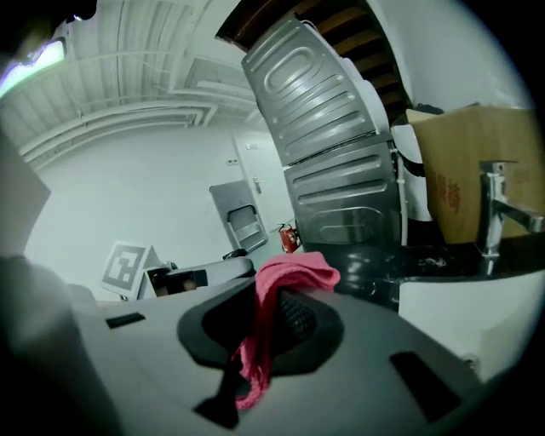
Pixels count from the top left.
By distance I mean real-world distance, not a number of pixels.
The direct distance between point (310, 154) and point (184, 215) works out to 171 cm.
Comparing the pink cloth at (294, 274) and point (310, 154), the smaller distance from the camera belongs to the pink cloth at (294, 274).
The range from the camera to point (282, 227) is 109 cm.
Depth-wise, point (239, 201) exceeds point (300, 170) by 130 cm.
